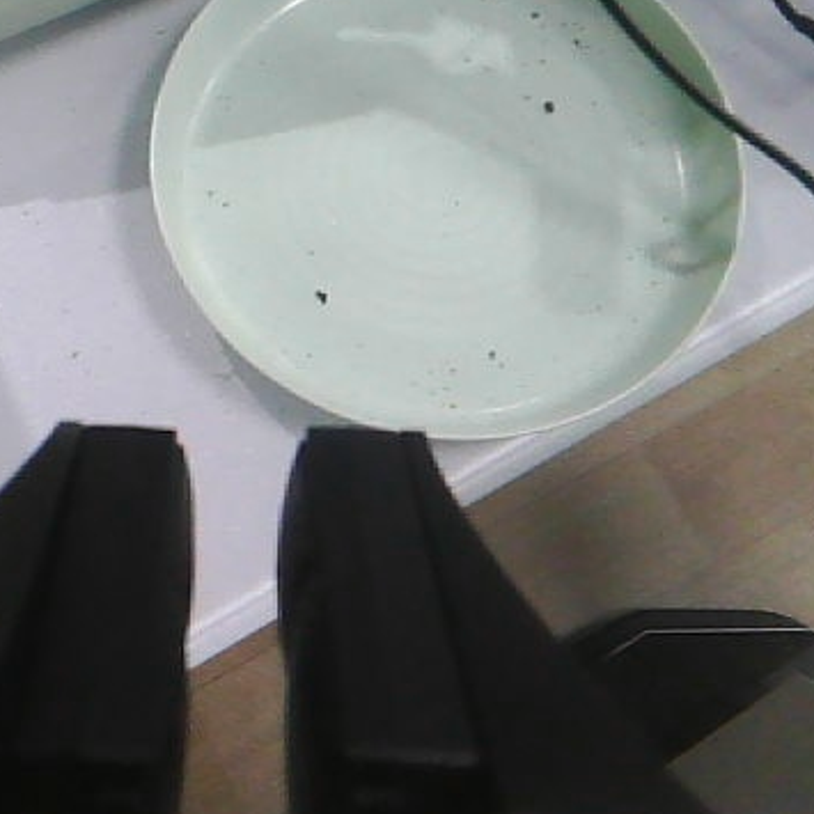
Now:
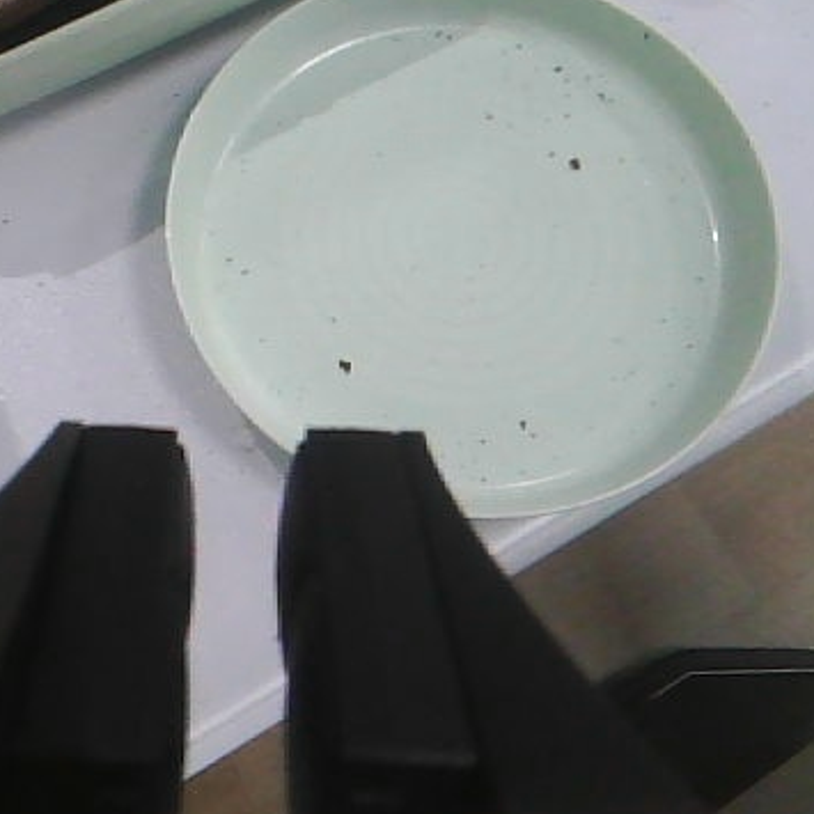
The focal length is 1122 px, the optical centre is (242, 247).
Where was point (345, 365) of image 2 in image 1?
[321, 296]
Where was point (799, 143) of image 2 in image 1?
[765, 92]
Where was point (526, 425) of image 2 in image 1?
[495, 355]
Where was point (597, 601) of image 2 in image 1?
[559, 562]
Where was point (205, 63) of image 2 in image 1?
[189, 1]
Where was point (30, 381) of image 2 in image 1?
[14, 307]
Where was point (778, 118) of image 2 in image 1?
[746, 67]
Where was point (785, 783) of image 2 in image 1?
[736, 734]
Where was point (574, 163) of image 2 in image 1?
[548, 107]
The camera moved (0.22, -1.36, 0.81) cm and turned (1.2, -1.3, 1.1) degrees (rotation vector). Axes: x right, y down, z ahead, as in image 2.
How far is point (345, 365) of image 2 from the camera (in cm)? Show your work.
In image 1: (321, 296)
Lens distortion: small
Corrected for the turn = (321, 296) rotated by (-1.2, 1.3, -1.1) degrees = (348, 318)
Parallax in y = 318 - 365 = -47 px
Pixels from centre = 318 - 247 = 71 px
Depth = (focal length × move down - pixels from centre × move ahead) / parallax = (1122 × (-1.36) - 71 × 0.81) / (-47) = (-1525.92 - 57.51) / (-47) = -1583.43 / (-47) = 33.7 cm
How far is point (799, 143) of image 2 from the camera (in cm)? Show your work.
In image 1: (765, 92)
Lens distortion: small
Corrected for the turn = (765, 92) rotated by (-1.2, 1.3, -1.1) degrees = (792, 104)
Parallax in y = 104 - 143 = -39 px
Pixels from centre = 104 - 247 = -143 px
Depth = (focal length × move down - pixels from centre × move ahead) / parallax = (1122 × (-1.36) - (-143) × 0.81) / (-39) = (-1525.92 - (-115.83)) / (-39) = -1410.09 / (-39) = 36.2 cm
